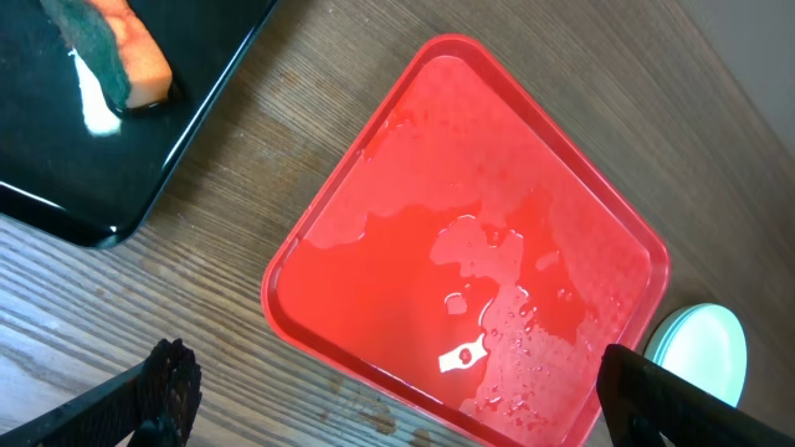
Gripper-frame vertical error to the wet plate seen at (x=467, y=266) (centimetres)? The gripper should go 13.2 cm down.
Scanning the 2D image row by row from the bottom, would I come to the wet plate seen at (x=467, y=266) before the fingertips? No.
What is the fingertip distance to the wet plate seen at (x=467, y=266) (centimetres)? It's 29.6 cm.
